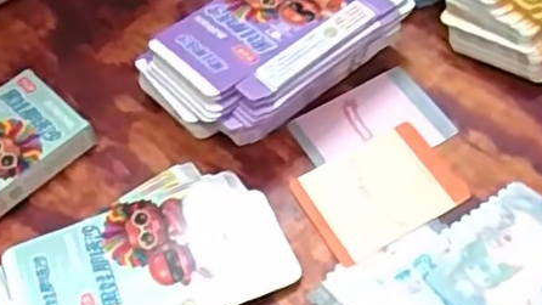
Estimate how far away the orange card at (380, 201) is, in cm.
44.6
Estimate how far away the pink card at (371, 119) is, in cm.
47.5
